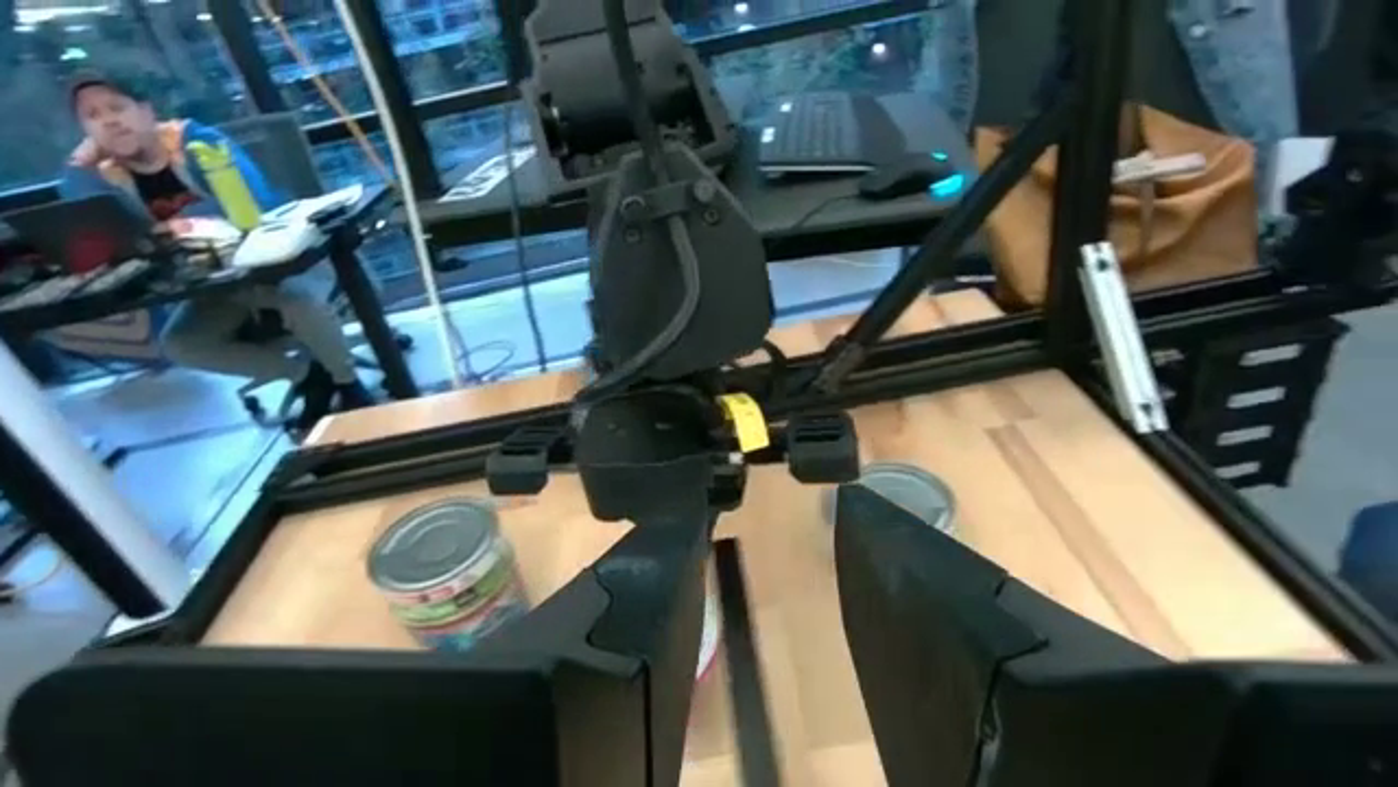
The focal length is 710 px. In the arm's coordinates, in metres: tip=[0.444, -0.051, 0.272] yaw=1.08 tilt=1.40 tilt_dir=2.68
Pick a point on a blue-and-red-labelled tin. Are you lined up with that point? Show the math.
Blue-and-red-labelled tin: at (444, 576)
Where the gripper would land, going straight down: below the picture
Gap right in the picture ≈ -0.209 m
Gap up in the picture ≈ 0.233 m
Picture right, in the arm's axes = (cos(yaw), sin(yaw)) = (cos(1.08), sin(1.08)) = (0.471, 0.882)
Picture up, in the arm's axes = (-sin(yaw), cos(yaw)) = (-0.882, 0.471)
Move = gap right × picture right + gap up × picture up = -0.209 × (0.471, 0.882) + 0.233 × (-0.882, 0.471) = (-0.304, -0.075) m
New position = tip + move = (0.444, -0.051) + (-0.304, -0.075) = (0.140, -0.126) m
Distance to move = √((-0.304)² + (-0.075)²) = 0.313 m
Lined up (within 0.02 m)? 0.313 ≥ 0.02, so no
